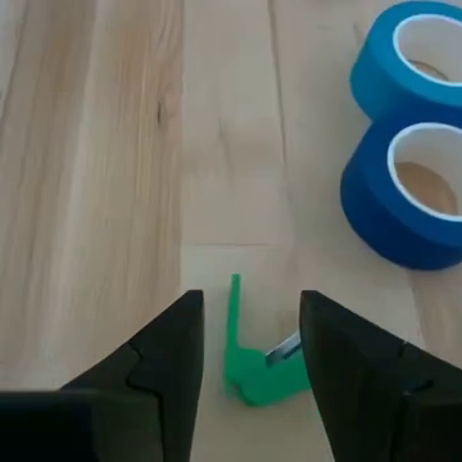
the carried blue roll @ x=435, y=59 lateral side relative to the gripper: right
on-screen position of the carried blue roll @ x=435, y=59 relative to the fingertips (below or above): above
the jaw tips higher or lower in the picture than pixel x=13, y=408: higher
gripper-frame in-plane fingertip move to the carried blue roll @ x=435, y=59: right 3.8 in, then up 2.7 in
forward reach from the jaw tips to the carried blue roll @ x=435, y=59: 4.8 in
